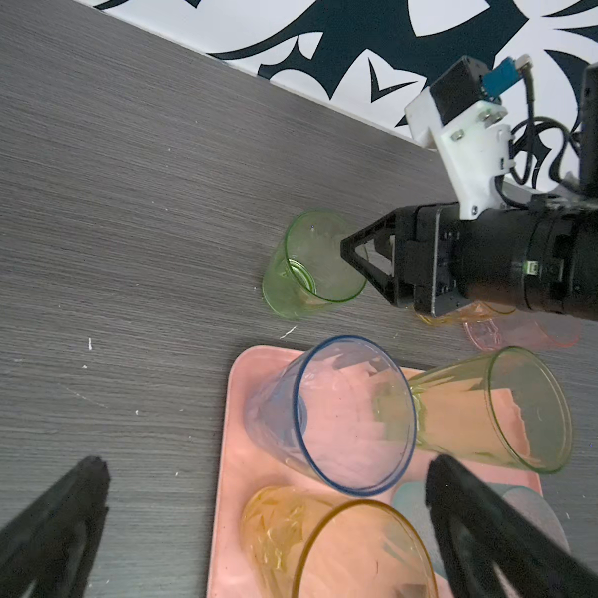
<question>Do you know how far the fingertips are from the pink tray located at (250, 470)? Give it in centimetres. Return JSON.</question>
<answer>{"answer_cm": 22.6}</answer>
